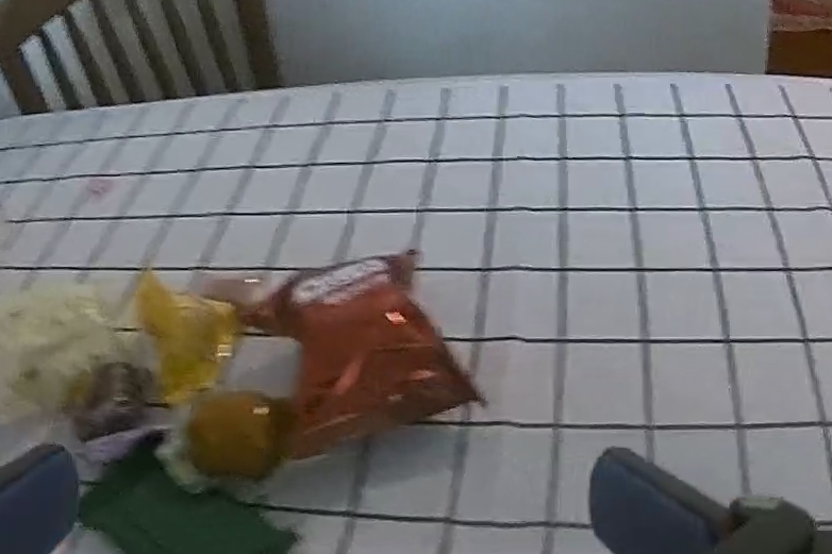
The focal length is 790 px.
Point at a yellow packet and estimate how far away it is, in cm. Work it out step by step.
Location: (193, 333)
Endpoints: (156, 387), (195, 296)
Span in pixels = √((195 − 156)² + (387 − 296)²) = 99 px
Actual span ≈ 4.5 cm
Depth = focal length × actual span / span in pixels = 790 × 4.5 / 99 = 35.9 cm
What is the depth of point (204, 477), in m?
0.31
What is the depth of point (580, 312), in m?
0.35
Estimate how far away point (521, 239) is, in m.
0.40
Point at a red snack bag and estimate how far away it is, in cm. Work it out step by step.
Location: (376, 362)
Endpoints: (330, 268), (384, 429)
Span in pixels = √((384 − 330)² + (429 − 268)²) = 170 px
Actual span ≈ 7.0 cm
Depth = focal length × actual span / span in pixels = 790 × 7.0 / 170 = 32.5 cm
